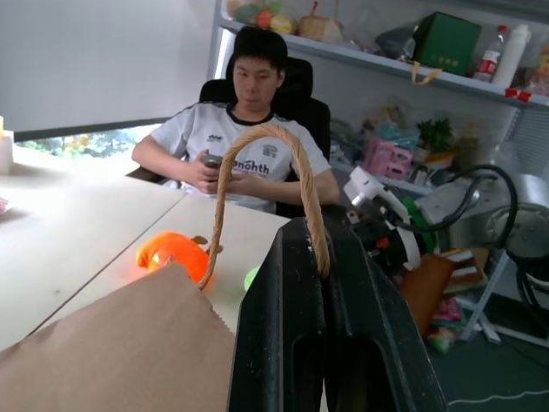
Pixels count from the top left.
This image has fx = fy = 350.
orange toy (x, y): (170, 255)
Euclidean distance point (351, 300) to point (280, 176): 989 millimetres
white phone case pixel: No white phone case in this image
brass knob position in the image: Not found
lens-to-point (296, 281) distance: 64 millimetres
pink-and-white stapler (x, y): No pink-and-white stapler visible
